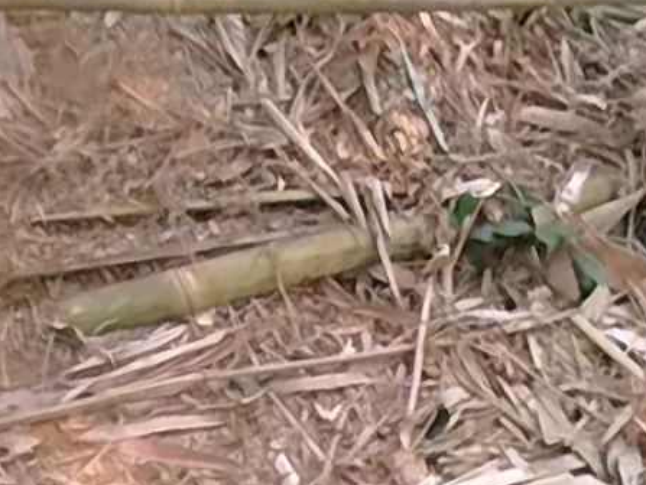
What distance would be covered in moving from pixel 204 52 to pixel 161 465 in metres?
0.69

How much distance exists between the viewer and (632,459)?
1080 mm

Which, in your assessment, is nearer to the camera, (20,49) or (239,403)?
(239,403)

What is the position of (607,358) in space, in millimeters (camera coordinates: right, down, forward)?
(403, 165, 1250)

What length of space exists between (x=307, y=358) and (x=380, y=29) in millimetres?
590

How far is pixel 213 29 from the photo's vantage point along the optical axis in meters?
1.39

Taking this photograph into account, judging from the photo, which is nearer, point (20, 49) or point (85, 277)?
point (85, 277)

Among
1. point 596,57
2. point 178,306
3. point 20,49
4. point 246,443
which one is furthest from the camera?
point 596,57

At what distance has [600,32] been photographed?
5.341 ft

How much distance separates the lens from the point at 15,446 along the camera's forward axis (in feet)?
3.15

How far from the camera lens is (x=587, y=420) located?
3.740ft

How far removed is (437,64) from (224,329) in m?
0.59

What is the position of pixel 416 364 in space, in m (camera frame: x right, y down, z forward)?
(0.124, 0.161, 1.159)

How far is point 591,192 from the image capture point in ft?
4.45

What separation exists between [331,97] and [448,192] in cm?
25.3

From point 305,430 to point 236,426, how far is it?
86 millimetres

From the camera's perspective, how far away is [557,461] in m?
1.08

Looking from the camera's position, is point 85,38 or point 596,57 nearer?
point 85,38

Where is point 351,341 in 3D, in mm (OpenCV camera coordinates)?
(39, 133, 1187)

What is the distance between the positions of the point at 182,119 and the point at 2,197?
0.28 m

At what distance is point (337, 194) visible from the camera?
4.171 ft

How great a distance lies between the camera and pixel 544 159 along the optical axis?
1.39 m

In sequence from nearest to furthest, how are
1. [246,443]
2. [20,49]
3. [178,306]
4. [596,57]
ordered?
[246,443] → [178,306] → [20,49] → [596,57]
